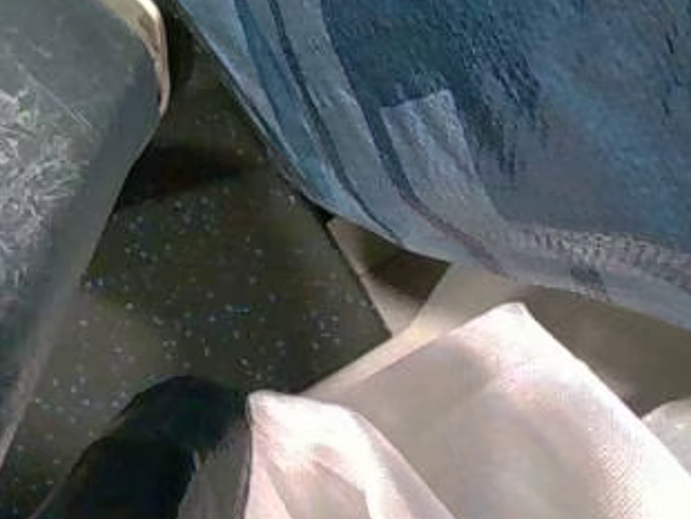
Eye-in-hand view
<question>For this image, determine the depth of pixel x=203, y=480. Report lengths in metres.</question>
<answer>About 0.077 m</answer>
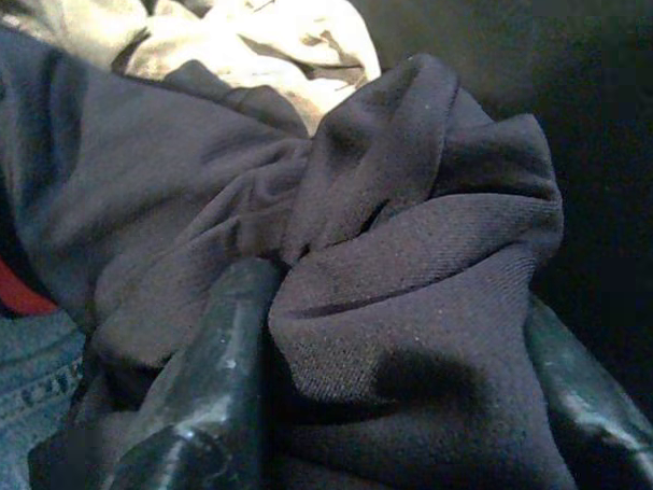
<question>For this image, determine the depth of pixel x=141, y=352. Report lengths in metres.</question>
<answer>About 0.093 m</answer>
